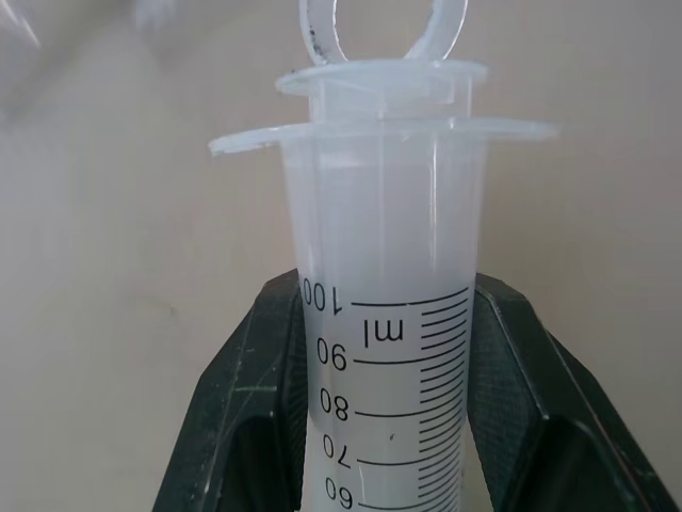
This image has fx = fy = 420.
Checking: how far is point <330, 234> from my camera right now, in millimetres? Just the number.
74
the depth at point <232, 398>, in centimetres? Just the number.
6.2
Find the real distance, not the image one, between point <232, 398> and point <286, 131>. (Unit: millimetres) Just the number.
45
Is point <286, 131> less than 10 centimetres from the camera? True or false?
True
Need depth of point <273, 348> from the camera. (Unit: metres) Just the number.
0.070
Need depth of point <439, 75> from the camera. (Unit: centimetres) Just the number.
7.0
